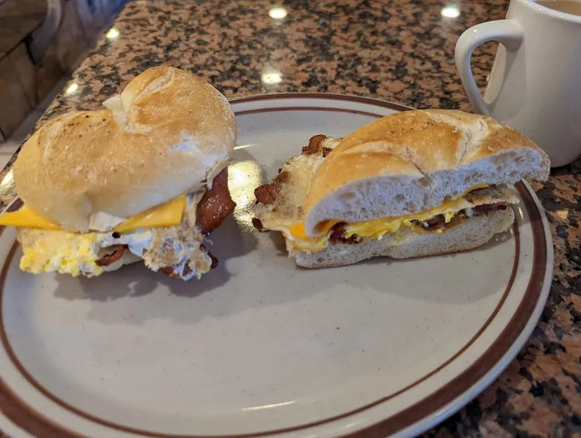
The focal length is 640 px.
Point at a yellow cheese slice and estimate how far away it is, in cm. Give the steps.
Pixel: (377, 223)
Edges: (293, 238), (487, 185)
Apparent size = sqrt((487 - 293)^2 + (238 - 185)^2) = 201 px
Physical size ≈ 8.7 cm
Depth = focal length * physical size / apparent size = 640 * 8.7 / 201 = 27.7 cm
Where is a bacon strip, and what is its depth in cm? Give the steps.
Pixel: (214, 205)
Edges: (204, 234), (227, 169)
Apparent size = sqrt((227 - 204)^2 + (234 - 169)^2) = 69 px
Physical size ≈ 3.1 cm
Depth = focal length * physical size / apparent size = 640 * 3.1 / 69 = 28.8 cm
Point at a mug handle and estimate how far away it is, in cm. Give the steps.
Pixel: (476, 39)
Edges: (466, 93), (499, 20)
Apparent size = sqrt((499 - 466)^2 + (93 - 20)^2) = 80 px
Physical size ≈ 3.7 cm
Depth = focal length * physical size / apparent size = 640 * 3.7 / 80 = 29.6 cm
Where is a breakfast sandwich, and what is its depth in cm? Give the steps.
Pixel: (400, 188)
Edges: (253, 221), (547, 158)
Apparent size = sqrt((547 - 253)^2 + (221 - 158)^2) = 301 px
Physical size ≈ 12.9 cm
Depth = focal length * physical size / apparent size = 640 * 12.9 / 301 = 27.4 cm
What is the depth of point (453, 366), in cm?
23.8
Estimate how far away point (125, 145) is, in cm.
26.4
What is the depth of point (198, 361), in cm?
25.6
